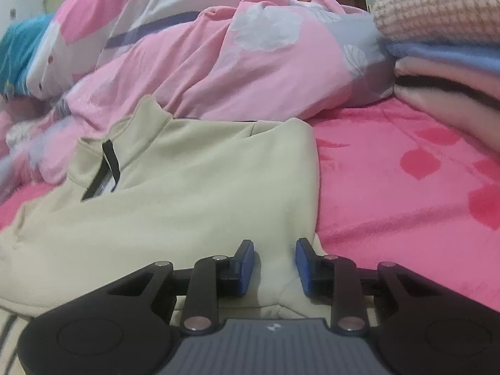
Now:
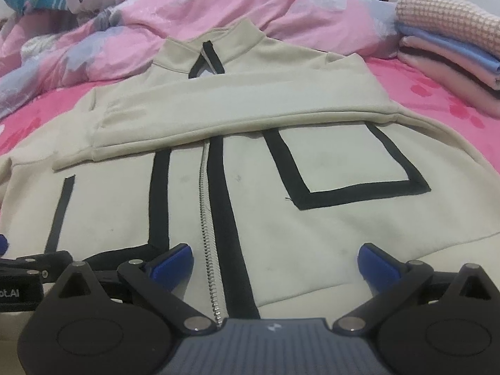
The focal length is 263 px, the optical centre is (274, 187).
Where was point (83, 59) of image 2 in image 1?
[37, 159]
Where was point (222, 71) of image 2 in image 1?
[117, 181]
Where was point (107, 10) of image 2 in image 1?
[62, 97]
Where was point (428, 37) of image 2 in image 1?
[427, 53]
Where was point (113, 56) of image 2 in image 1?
[53, 157]
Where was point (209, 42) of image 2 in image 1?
[109, 142]
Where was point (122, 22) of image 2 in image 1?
[71, 112]
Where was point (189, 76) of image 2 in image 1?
[86, 194]
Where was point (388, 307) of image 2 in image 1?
on the gripper
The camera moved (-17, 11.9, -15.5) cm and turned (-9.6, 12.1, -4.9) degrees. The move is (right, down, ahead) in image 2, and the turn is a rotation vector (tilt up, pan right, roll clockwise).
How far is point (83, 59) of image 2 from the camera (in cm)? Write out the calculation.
Same point in image 1: (37, 159)
Lens distortion: too large to triangulate
Estimated depth ≈ 42.6 cm
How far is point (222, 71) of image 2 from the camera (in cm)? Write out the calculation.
Same point in image 1: (117, 181)
Lens distortion: too large to triangulate
Estimated depth ≈ 39.4 cm
